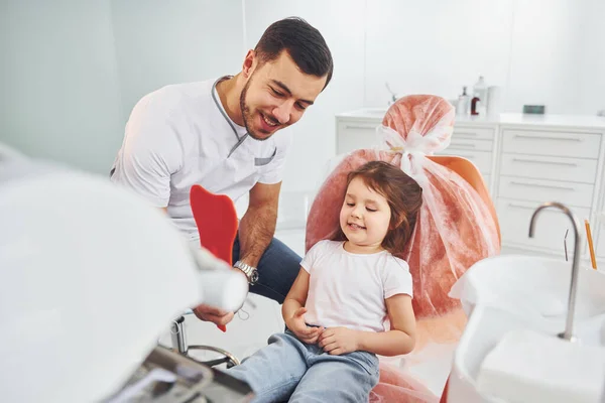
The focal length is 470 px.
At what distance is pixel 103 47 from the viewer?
2.28ft

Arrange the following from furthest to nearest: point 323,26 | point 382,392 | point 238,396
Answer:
point 323,26 → point 382,392 → point 238,396

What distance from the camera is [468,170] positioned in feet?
4.03

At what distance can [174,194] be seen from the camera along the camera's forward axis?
3.26ft

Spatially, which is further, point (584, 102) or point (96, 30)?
point (584, 102)

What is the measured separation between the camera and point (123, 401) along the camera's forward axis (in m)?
0.25

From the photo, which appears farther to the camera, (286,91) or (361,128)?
(361,128)

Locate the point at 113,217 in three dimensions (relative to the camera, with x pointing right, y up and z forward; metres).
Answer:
(-0.09, -0.01, 0.22)

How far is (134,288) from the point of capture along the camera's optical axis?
23 centimetres

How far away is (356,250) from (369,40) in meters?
1.99

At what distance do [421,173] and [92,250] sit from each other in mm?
1040

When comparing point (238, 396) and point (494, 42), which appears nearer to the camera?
point (238, 396)

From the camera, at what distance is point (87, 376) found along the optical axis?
206mm

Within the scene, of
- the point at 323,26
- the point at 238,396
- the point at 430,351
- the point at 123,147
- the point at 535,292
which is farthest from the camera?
the point at 323,26

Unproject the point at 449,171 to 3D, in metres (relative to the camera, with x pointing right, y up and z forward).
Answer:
(0.37, 0.08, 1.18)

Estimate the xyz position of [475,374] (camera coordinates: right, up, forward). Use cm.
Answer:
(16, -16, 44)

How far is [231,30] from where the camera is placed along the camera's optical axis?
120 centimetres

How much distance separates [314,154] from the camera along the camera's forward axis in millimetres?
2910

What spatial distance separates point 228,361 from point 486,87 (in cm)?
217

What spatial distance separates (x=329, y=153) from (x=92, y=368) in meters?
2.83

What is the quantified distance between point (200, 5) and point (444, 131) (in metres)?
0.67

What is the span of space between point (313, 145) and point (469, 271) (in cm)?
235

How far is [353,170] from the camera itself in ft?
3.98
